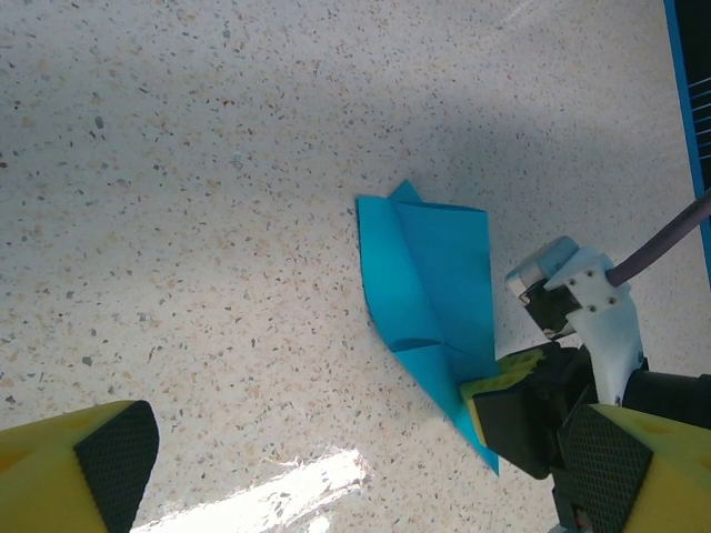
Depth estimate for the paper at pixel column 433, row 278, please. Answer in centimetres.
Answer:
29.2 centimetres
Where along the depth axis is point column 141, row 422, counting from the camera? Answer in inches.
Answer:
3.5 inches
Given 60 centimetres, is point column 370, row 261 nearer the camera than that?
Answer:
yes
